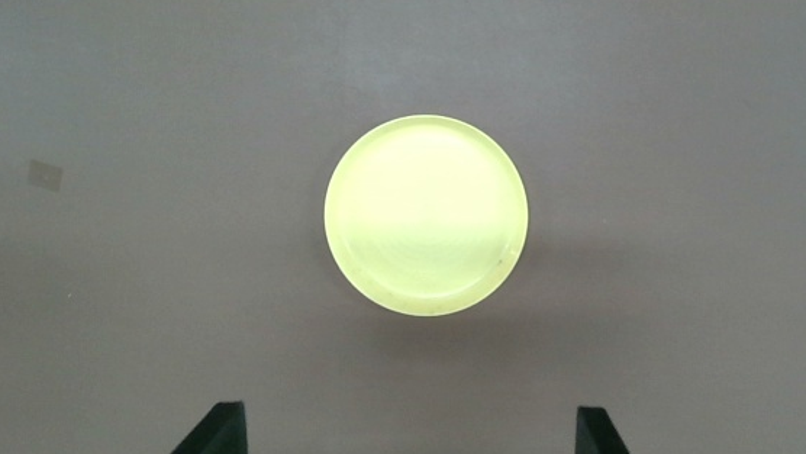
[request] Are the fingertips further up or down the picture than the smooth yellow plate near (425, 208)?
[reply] The fingertips are further down in the picture.
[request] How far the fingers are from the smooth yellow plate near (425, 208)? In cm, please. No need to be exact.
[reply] It's 37 cm.
